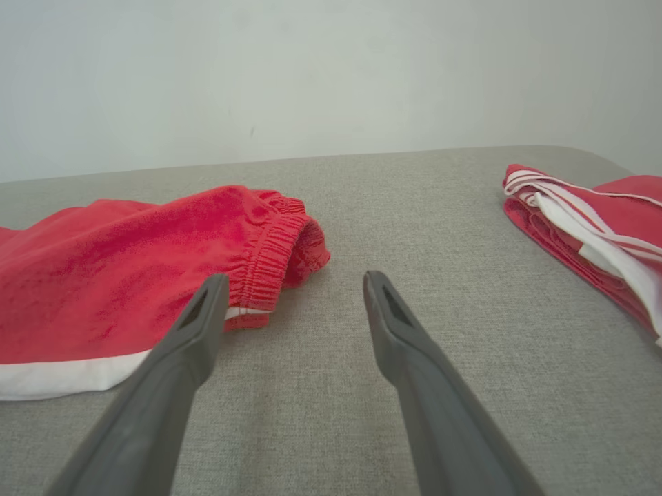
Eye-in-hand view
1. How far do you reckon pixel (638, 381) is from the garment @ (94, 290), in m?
about 0.284 m
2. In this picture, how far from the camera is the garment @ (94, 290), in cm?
about 17.3 cm
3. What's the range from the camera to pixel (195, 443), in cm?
about 14.2 cm
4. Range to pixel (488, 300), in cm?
about 21.0 cm
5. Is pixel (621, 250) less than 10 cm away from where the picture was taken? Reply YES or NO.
NO
